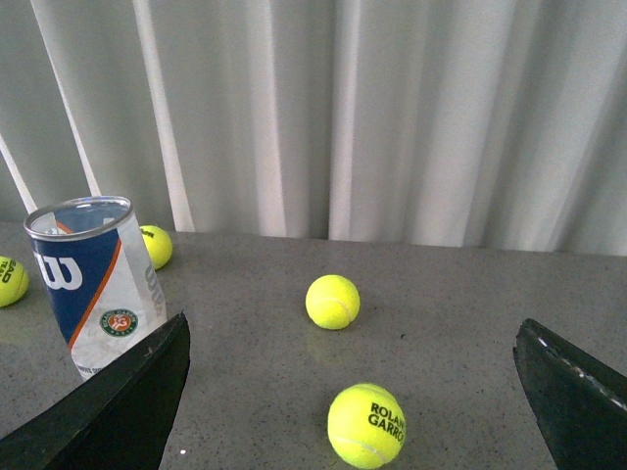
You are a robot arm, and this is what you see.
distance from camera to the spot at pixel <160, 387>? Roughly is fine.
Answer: 8 cm.
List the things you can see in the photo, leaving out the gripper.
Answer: Tennis balls, a tennis ball can, a grey surface and a pale curtain.
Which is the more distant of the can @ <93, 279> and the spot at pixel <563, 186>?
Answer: The spot at pixel <563, 186> is more distant.
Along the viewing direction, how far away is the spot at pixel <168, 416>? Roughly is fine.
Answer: 9 cm.
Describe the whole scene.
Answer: Four yellow tennis balls are spread over a dark grey speckled surface, with a white, blue and orange Wilson-style can standing on the left. A pale grey curtain hangs behind them, and two dark gripper fingers reach in from the lower left and right.
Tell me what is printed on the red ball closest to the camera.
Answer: That ball is yellow, not red; the visible lettering reads "ROLAN GARRO".
